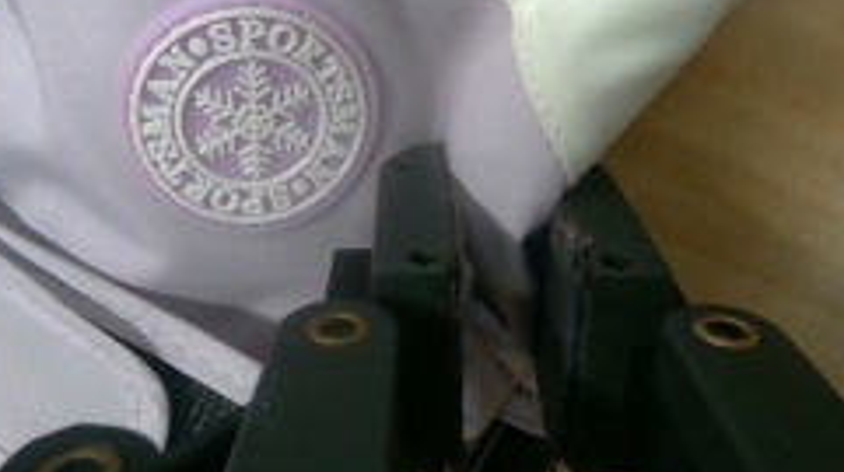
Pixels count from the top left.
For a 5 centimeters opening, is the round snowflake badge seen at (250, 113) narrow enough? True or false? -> True.
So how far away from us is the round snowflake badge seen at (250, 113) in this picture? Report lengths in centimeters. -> 8.4
